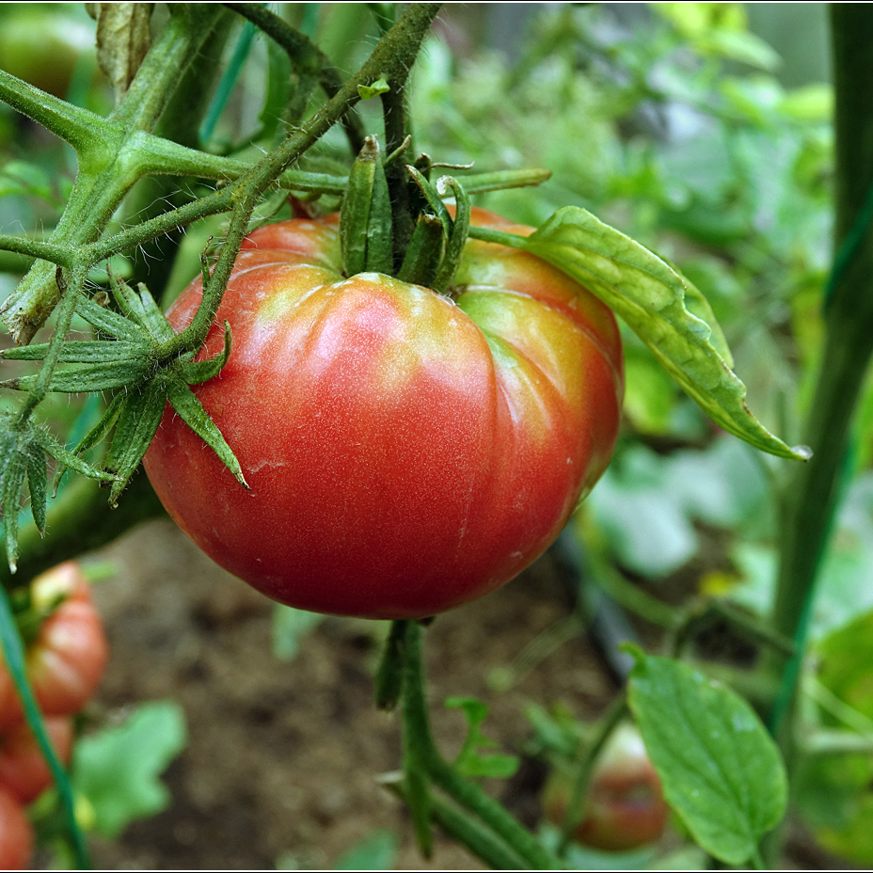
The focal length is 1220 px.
the ripe red tomato @ 392,422 - width (centimeters) = 9.9
distance from the tomato calyx @ 133,382 to the ripe red tomato @ 392,422 (centimeters) = 5.2
the tomato calyx @ 133,382 real width (centimeters) = 4.7
